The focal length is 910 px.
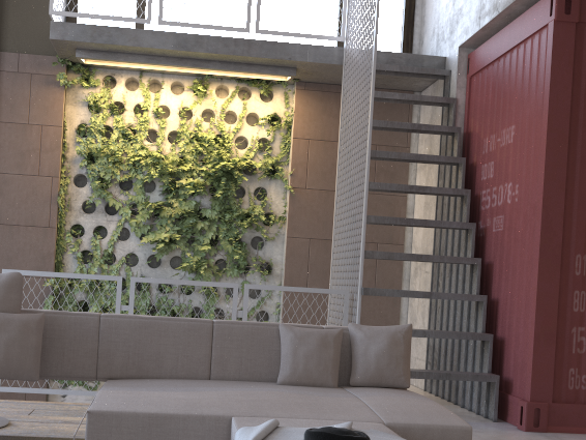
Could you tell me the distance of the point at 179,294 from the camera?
922 centimetres

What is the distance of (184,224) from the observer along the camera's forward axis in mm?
9246

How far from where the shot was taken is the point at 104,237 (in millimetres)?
9352

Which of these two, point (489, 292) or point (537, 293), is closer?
point (537, 293)

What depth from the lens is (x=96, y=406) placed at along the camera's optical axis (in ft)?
12.7

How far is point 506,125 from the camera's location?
23.9 feet

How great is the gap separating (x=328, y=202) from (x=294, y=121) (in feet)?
2.91

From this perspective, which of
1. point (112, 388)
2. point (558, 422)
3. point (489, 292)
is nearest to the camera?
point (112, 388)

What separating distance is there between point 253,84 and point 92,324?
192 inches

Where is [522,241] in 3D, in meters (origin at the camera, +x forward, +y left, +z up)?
(6.73, -1.69, -0.16)

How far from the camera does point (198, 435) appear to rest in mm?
3813

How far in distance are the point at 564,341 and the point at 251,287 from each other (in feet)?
7.79

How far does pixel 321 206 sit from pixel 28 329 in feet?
16.3

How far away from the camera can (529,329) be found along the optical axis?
640 centimetres

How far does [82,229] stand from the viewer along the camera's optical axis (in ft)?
30.6

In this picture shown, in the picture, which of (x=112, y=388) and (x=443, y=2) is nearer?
(x=112, y=388)

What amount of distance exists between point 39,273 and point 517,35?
410 centimetres

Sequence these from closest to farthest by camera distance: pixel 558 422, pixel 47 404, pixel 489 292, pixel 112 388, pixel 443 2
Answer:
pixel 112 388 < pixel 558 422 < pixel 47 404 < pixel 489 292 < pixel 443 2

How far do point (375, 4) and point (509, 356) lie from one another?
2903mm

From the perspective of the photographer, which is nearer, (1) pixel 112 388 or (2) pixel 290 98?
(1) pixel 112 388

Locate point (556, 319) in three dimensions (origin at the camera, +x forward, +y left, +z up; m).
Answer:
(6.34, -1.84, -0.70)

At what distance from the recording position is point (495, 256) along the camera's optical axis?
7267 millimetres

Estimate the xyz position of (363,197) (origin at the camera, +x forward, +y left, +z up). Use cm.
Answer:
(713, -55, 17)
